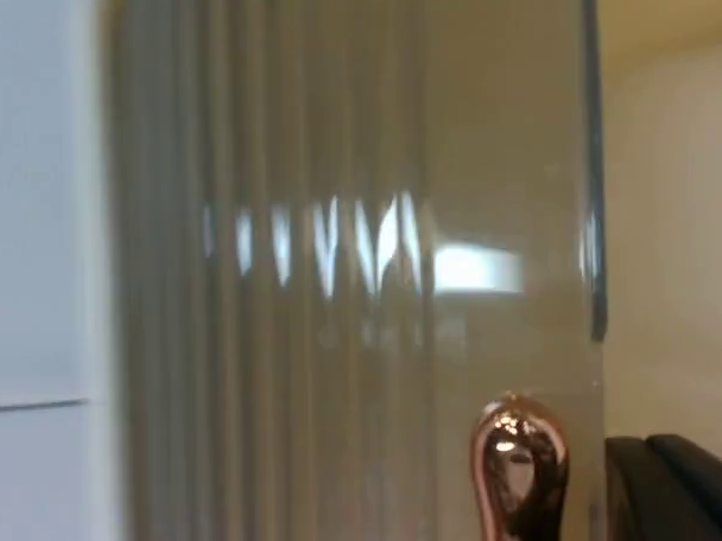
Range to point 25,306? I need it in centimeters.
39.7 cm
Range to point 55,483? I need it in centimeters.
40.5 cm
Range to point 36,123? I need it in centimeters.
39.4 cm
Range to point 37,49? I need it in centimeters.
39.3 cm
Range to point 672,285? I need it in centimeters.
31.7 cm
